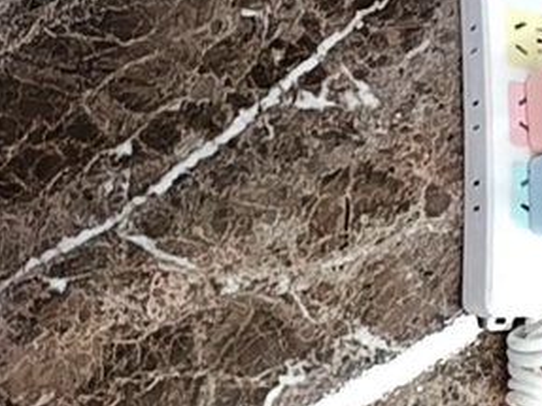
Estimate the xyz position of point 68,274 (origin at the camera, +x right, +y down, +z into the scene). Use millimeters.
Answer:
(-94, 35, 295)

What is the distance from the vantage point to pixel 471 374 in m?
0.326

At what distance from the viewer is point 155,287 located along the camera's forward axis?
11.87 inches

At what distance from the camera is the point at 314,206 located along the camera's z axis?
0.319 meters

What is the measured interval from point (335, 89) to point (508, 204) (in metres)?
0.106

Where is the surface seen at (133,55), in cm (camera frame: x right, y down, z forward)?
(-6.8, -7.2, 30.9)

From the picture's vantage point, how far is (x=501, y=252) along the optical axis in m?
0.302

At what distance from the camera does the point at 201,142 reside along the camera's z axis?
312mm

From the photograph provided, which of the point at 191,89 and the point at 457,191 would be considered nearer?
the point at 191,89

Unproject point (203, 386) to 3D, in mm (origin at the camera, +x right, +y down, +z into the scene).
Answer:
(-32, 88, 301)

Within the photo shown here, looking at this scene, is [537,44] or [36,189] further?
[537,44]

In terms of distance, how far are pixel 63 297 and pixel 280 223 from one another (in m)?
0.110

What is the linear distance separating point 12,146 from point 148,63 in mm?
78

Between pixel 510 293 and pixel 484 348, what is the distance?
0.142ft

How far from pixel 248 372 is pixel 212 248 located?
0.063m

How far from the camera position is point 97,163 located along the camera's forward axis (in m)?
0.301

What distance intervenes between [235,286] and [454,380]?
125mm

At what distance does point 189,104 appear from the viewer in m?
0.312

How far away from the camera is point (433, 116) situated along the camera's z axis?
33.5cm

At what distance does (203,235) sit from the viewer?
1.009ft

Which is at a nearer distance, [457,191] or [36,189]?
[36,189]
